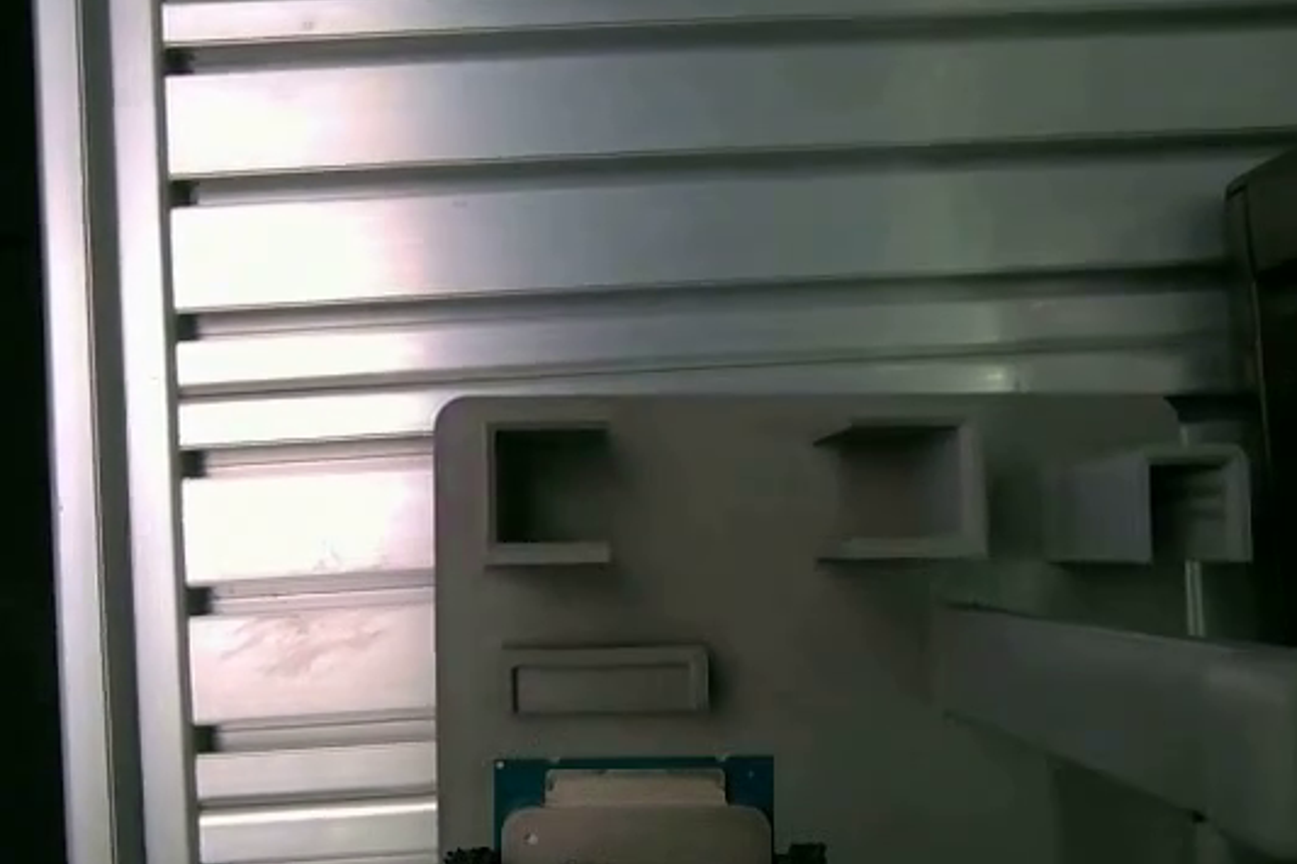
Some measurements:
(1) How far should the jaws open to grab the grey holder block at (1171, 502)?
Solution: approximately 3 centimeters
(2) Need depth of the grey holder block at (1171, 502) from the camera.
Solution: approximately 26 centimeters
